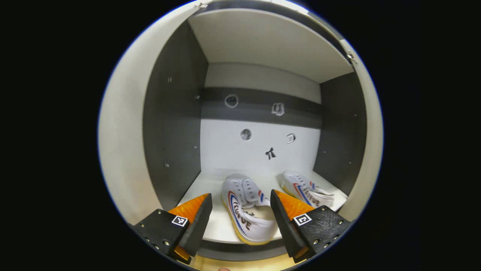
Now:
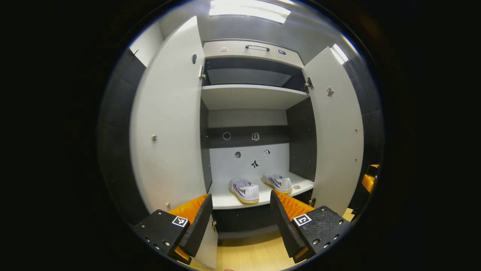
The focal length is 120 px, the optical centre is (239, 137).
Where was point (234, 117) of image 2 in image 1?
[248, 75]
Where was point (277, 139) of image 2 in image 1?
[308, 120]
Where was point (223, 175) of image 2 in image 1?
[218, 163]
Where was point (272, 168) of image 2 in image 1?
[295, 162]
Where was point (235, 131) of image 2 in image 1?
[246, 95]
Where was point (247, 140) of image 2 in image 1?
[264, 113]
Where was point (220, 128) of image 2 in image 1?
[222, 89]
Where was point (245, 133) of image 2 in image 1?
[263, 100]
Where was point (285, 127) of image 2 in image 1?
[318, 106]
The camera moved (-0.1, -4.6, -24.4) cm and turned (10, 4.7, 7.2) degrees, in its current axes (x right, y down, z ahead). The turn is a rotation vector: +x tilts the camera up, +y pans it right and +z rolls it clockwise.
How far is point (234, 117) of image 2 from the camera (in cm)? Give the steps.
Same point in image 1: (248, 75)
Lens distortion: too large to triangulate
Depth: about 61.0 cm
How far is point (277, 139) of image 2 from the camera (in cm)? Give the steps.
Same point in image 1: (308, 120)
Lens distortion: too large to triangulate
Depth: about 67.3 cm
